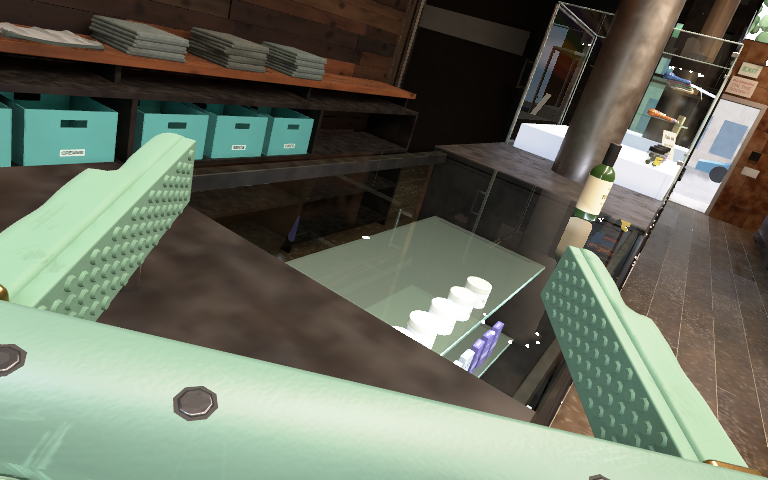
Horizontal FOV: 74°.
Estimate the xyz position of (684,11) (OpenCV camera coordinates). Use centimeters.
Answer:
(302.0, -229.6, 515.4)

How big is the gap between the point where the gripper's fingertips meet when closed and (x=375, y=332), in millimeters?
379

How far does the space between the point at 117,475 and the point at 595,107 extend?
6.074 feet

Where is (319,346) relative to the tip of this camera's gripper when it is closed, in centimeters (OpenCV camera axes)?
(-5.8, 10.3, 31.7)

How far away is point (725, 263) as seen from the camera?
6.26 meters

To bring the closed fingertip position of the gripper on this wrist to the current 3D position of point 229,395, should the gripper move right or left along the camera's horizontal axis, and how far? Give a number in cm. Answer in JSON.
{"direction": "left", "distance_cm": 1.7}

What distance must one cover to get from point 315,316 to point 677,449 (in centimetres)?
44.0

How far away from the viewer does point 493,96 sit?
6320 millimetres

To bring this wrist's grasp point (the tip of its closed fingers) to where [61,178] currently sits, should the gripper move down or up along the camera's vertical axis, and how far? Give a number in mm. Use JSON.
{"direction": "up", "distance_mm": 72}

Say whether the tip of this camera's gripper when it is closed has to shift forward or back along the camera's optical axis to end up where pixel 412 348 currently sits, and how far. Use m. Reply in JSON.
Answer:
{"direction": "forward", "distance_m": 0.358}

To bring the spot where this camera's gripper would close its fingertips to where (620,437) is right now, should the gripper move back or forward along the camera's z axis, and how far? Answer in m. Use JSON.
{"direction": "back", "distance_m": 0.044}

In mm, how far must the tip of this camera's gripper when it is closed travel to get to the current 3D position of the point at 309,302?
398

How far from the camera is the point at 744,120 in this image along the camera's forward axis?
19.19 metres

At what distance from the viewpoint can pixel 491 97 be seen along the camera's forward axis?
633.5 cm

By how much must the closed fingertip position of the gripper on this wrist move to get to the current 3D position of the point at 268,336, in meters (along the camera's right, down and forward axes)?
(-0.103, 0.092, 0.310)

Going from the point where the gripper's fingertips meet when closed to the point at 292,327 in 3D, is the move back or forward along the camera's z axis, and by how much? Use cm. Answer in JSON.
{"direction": "forward", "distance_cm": 33.3}

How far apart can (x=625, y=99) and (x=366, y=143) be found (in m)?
2.18

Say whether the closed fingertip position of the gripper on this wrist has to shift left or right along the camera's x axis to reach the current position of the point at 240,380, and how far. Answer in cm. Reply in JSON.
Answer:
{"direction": "left", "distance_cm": 1.6}

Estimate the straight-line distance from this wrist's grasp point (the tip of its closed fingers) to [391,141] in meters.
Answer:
3.83

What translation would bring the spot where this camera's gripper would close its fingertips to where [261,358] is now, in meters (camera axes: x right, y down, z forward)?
(-0.102, 0.105, 0.279)
